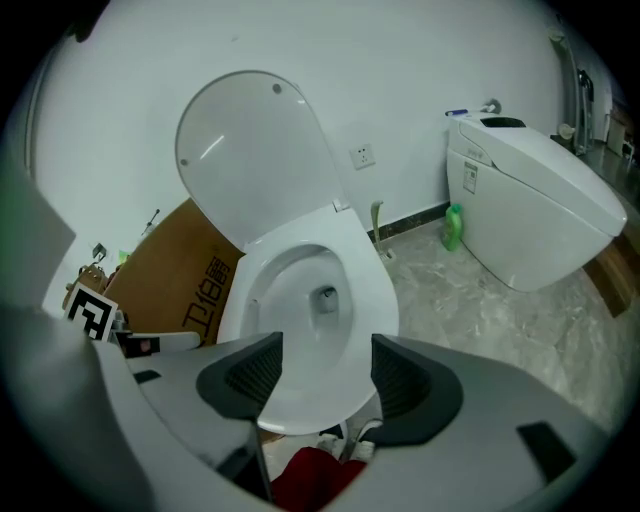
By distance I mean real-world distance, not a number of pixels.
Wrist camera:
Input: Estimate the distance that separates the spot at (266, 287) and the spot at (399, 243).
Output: Roughly 0.661 m
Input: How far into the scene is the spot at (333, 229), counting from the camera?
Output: Roughly 0.327 m
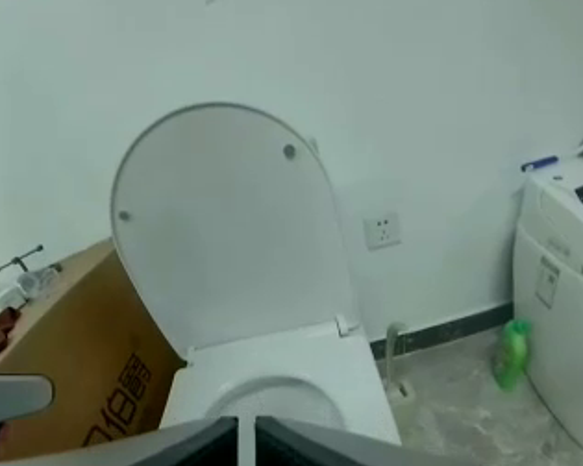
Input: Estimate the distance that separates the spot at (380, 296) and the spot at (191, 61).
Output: Roughly 0.733 m
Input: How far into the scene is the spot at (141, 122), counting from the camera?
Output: Roughly 0.561 m
